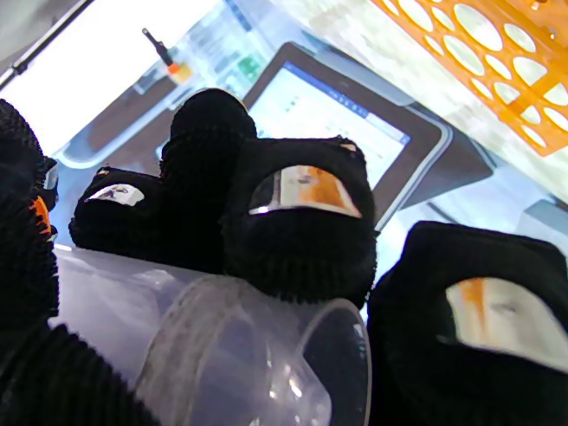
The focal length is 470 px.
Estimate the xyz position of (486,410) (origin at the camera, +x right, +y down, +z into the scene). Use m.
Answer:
(0.026, 0.026, 0.071)

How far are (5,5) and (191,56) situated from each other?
50.88 inches

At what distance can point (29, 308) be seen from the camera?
0.063 m

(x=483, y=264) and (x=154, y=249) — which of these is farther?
(x=154, y=249)

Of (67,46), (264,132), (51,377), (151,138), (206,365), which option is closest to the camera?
(51,377)

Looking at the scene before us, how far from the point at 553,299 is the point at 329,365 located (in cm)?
3.3

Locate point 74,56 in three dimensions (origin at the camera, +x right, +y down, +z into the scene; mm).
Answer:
(-638, -480, 1334)

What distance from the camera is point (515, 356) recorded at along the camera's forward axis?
0.232ft

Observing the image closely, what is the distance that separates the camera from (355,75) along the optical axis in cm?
88.8

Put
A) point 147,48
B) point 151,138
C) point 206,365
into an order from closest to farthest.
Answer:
point 206,365 → point 151,138 → point 147,48

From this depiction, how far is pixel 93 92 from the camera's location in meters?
1.190

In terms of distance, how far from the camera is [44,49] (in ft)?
4.673

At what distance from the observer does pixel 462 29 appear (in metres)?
0.264

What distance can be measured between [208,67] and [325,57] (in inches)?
11.04

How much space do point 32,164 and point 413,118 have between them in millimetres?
774

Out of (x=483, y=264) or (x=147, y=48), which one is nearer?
(x=483, y=264)

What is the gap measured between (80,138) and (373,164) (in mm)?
747

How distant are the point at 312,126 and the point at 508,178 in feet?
1.027

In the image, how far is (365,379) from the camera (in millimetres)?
82

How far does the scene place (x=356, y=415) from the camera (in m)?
0.080

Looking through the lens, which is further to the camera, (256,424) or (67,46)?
(67,46)

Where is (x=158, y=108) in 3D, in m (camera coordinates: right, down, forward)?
(-0.293, -0.244, 1.064)

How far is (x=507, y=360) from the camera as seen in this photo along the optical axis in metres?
0.071
